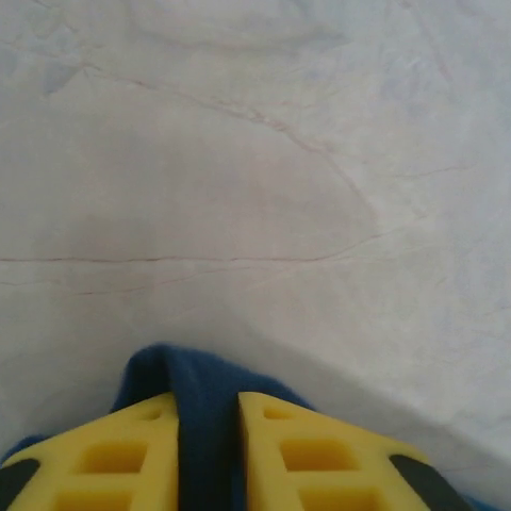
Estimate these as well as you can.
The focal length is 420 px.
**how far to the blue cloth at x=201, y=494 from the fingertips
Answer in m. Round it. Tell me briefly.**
It measures 0.02 m.

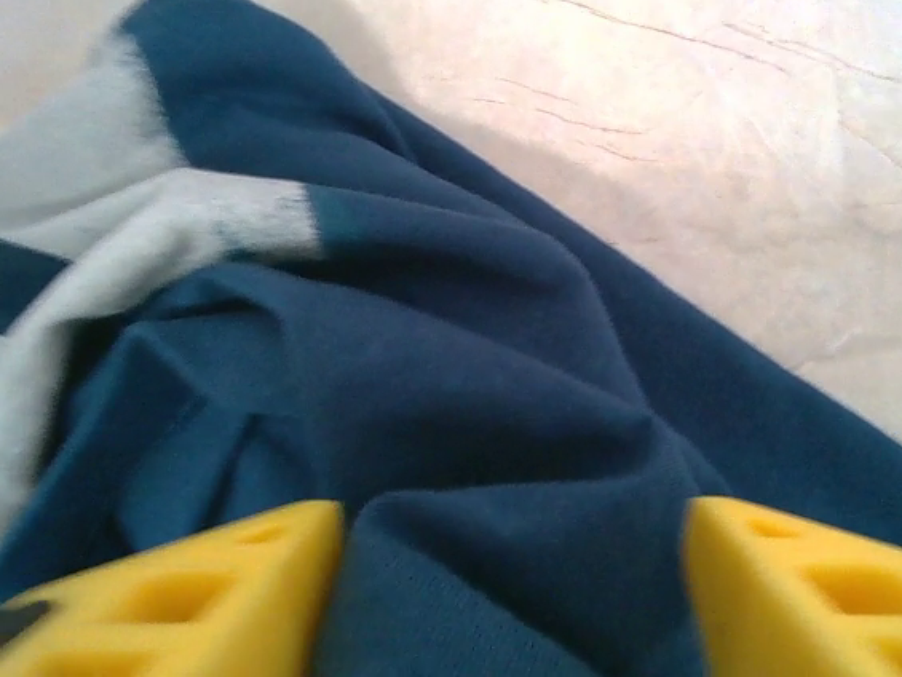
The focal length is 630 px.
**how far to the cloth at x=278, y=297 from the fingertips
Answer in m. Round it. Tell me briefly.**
It measures 0.05 m.

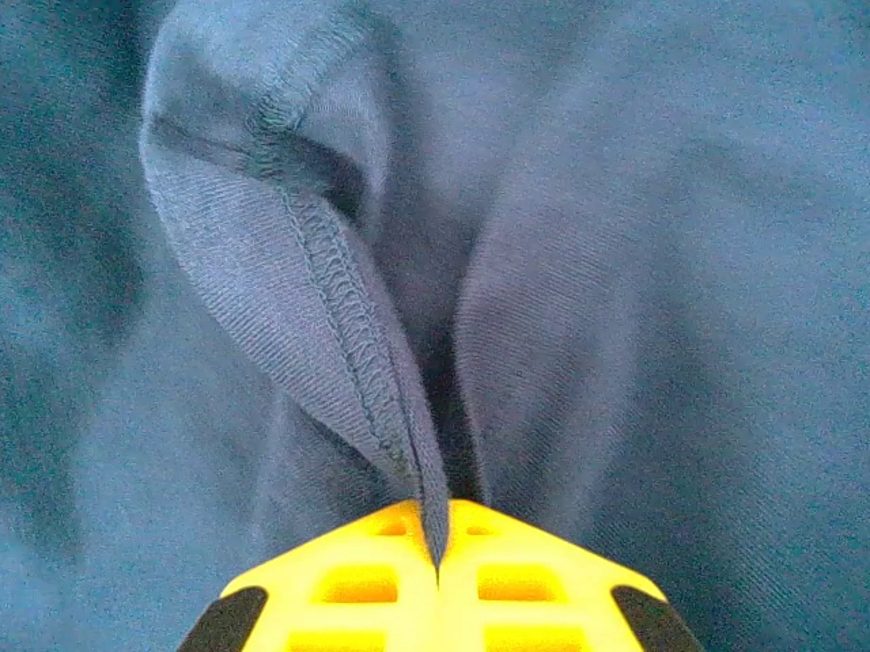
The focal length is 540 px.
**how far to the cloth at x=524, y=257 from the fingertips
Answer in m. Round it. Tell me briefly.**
It measures 0.05 m.

